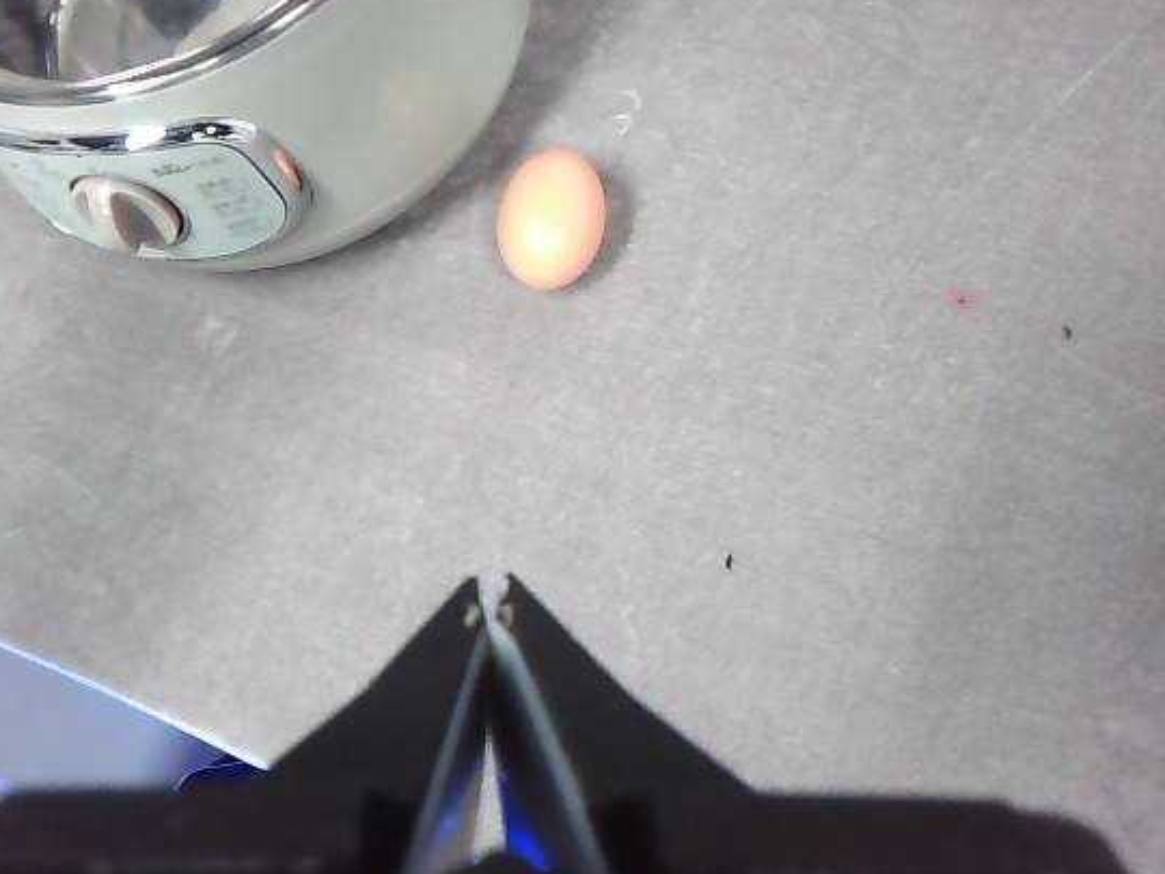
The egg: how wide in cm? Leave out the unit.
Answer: 4.2
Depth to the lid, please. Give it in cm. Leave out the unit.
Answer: 43.7
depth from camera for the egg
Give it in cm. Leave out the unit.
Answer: 37.8
